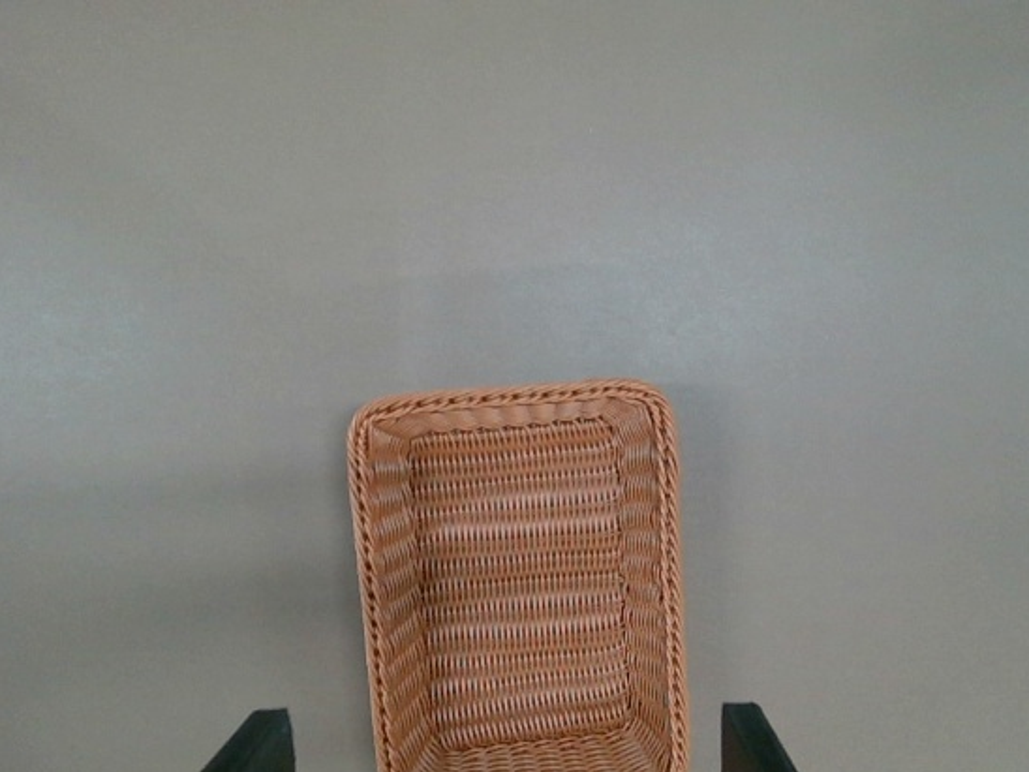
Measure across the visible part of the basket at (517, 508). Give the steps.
Real size ≈ 23.9 cm
Edges: (365, 614), (678, 591)
Size in the image = √((678 - 365)² + (614 - 591)²) = 314 px
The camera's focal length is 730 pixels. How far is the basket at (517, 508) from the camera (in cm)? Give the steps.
Depth = focal length · real size / size in the image = 730 · 23.9 / 314 = 55.6 cm
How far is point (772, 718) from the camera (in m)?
0.635
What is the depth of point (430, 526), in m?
0.602
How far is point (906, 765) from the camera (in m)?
0.644
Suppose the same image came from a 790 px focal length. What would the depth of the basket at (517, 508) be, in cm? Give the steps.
Depth = focal length · real size / size in the image = 790 · 23.9 / 314 = 60.1 cm
